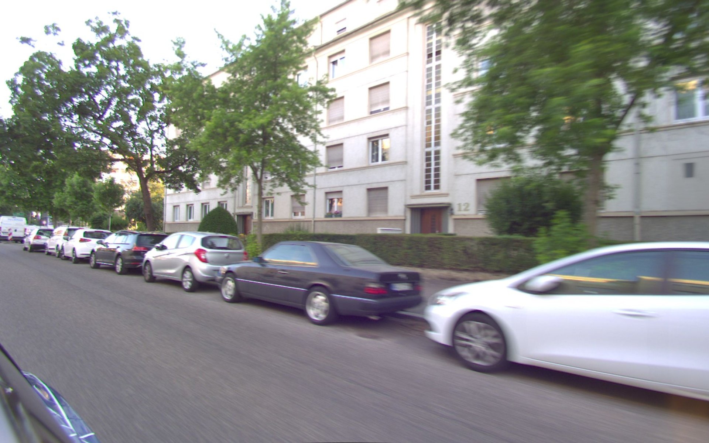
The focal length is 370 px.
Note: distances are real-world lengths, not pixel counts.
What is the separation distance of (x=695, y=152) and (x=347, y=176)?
52.4 ft

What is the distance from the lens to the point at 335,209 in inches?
952

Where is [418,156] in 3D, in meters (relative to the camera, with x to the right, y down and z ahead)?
(3.83, -3.41, 20.18)

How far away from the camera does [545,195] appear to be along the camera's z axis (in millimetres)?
10816

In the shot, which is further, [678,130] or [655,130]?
[678,130]

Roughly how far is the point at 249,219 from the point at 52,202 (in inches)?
1009

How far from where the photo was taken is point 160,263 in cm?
985

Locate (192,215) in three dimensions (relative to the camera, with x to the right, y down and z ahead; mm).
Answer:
(-15583, -435, 36805)

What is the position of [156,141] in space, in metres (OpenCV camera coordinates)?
(-12.09, -4.80, 23.08)

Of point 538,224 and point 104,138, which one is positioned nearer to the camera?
point 538,224

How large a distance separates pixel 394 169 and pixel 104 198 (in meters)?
23.5

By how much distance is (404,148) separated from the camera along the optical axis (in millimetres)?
20521

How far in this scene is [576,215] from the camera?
1122 centimetres

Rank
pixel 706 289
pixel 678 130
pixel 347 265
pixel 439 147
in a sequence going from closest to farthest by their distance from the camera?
pixel 706 289, pixel 347 265, pixel 678 130, pixel 439 147

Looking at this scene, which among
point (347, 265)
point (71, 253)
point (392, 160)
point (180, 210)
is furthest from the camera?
point (180, 210)

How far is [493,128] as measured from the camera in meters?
6.39

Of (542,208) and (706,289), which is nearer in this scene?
(706,289)

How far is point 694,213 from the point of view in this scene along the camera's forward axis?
12.6 metres

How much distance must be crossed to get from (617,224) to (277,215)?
821 inches

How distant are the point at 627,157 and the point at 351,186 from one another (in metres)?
13.8

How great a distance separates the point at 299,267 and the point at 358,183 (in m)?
16.6

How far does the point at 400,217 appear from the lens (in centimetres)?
2043

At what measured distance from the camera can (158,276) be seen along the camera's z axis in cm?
1010
